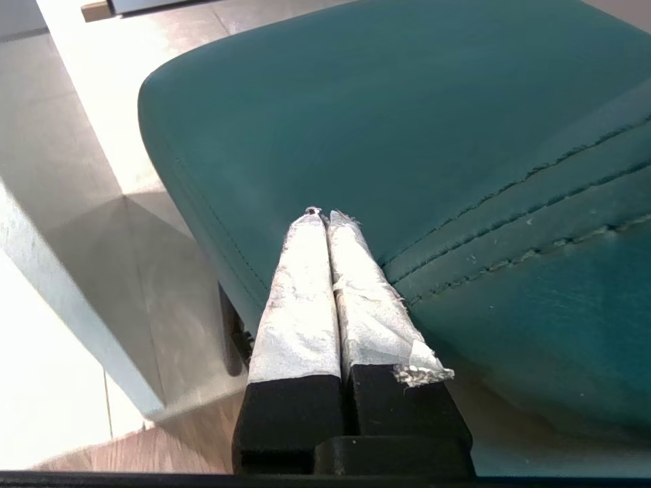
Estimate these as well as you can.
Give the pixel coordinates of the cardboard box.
I don't see the cardboard box anywhere in the frame.
Give the pixel coordinates of a teal seat.
x=369, y=102
Report the depth difference of the spot at pixel x=39, y=352 with respect to the spot at pixel x=417, y=87. Use a full sentence.
The depth of the spot at pixel x=39, y=352 exceeds that of the spot at pixel x=417, y=87 by 44.0 cm.
